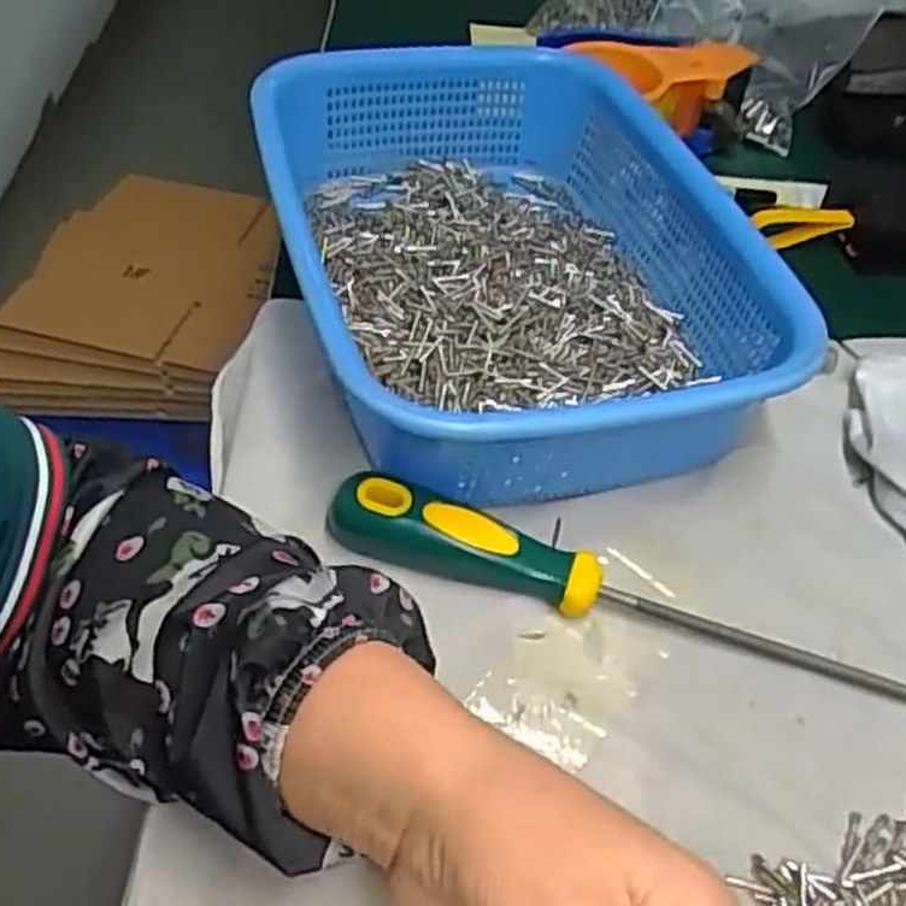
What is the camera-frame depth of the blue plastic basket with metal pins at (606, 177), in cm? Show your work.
Edge pixels: (303, 296), (813, 299)
True size across the line of sight: about 25.1 cm
Apparent size = sqrt((813 - 303)^2 + (299 - 296)^2) = 510 px
Focal length: about 930 px
Distance = focal length * true size / apparent size = 930 * 25.1 / 510 = 45.8 cm
